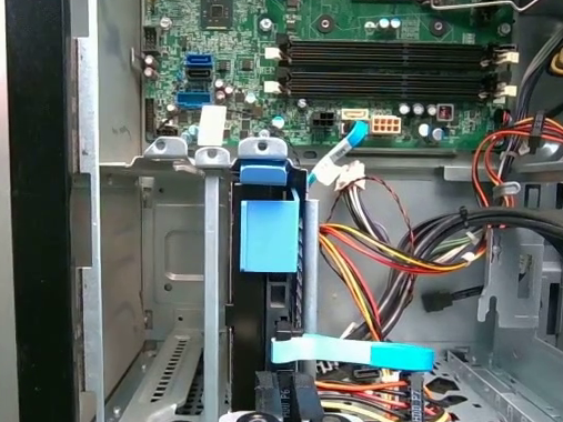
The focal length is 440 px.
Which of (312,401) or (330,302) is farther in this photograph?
(330,302)

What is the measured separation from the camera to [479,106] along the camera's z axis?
30.5 centimetres

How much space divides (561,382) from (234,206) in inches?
8.68

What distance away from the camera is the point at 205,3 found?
0.952 ft

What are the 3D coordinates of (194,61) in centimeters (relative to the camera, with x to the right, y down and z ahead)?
(-5.7, -9.8, 28.7)

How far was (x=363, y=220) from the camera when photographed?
28.7cm

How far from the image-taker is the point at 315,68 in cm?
29.4

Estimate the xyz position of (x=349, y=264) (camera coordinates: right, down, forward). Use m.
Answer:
(0.039, 0.031, 0.255)

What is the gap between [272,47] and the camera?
0.963 feet

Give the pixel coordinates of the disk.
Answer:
[268, 245]

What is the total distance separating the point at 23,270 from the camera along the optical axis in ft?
0.451

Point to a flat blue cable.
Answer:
[349,353]

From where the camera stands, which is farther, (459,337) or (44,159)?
(459,337)

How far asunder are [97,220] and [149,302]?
178mm

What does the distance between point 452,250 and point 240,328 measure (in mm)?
179

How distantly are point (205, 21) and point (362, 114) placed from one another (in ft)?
0.396

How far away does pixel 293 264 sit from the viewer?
161mm

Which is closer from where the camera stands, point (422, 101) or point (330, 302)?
point (422, 101)

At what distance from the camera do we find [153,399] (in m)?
0.208
